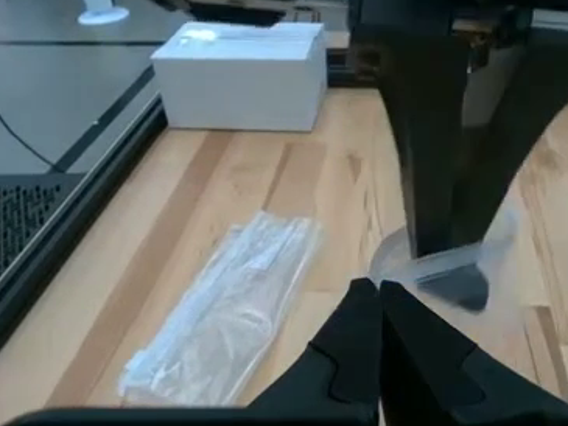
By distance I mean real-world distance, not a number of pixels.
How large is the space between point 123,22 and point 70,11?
0.506 meters

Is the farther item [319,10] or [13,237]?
[13,237]

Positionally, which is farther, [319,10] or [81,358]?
[81,358]

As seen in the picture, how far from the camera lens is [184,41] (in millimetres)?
534

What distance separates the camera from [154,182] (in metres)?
0.485

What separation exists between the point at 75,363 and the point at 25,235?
41.4 cm

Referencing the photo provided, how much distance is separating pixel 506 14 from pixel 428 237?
0.063 metres

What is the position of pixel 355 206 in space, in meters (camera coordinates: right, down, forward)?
(0.062, -0.006, 0.426)

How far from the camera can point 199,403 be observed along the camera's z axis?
29.7cm

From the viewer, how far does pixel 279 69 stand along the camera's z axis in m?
0.489

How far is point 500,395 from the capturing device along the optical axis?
58 mm

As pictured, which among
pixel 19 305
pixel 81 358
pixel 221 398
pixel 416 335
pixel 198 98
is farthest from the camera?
pixel 198 98

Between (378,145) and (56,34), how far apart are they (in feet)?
10.405

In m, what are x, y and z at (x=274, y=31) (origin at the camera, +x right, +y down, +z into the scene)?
(-0.008, -0.189, 0.533)

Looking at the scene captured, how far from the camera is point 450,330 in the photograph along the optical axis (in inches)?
3.06

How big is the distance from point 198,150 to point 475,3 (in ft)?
1.385

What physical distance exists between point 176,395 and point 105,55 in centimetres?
285.9

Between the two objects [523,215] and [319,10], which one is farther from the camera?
[523,215]

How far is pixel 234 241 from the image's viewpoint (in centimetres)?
40.3

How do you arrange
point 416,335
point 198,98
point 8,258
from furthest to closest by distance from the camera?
point 8,258 > point 198,98 > point 416,335

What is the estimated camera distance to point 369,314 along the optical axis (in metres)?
0.085

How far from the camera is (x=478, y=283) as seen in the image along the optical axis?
5.41 inches

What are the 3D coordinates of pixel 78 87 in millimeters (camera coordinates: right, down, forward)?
(-976, -601, 2534)
